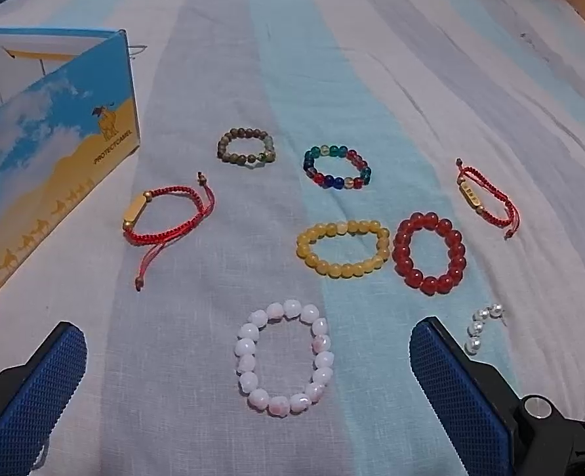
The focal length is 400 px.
- Does the spot at pixel (x=212, y=227) lie farther from the camera than the spot at pixel (x=540, y=178)?
= no
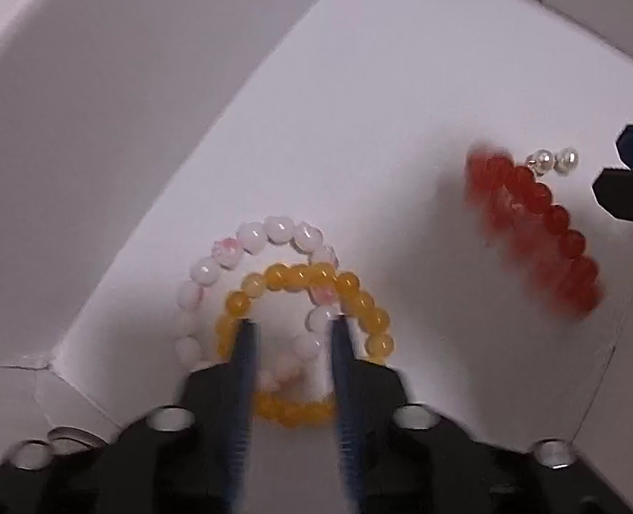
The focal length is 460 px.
- Does the spot at pixel (x=222, y=407) lie farther from the camera than the spot at pixel (x=521, y=138)?
= no
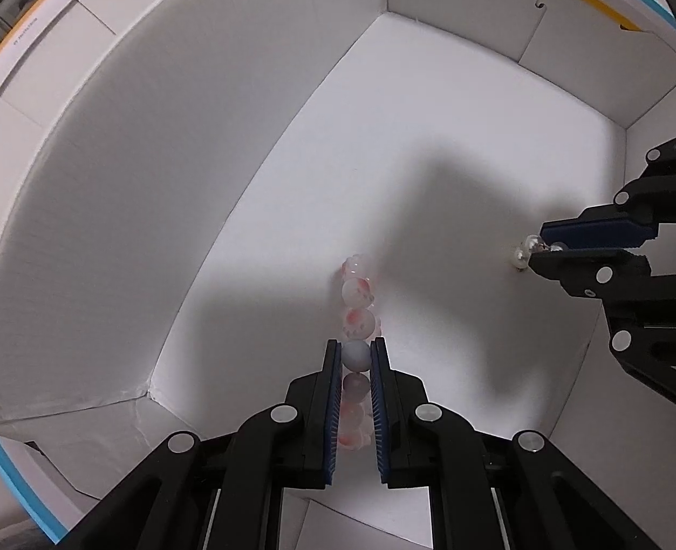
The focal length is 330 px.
- Does the spot at pixel (x=110, y=465) lie farther from the camera than the spot at pixel (x=290, y=172)?
= no
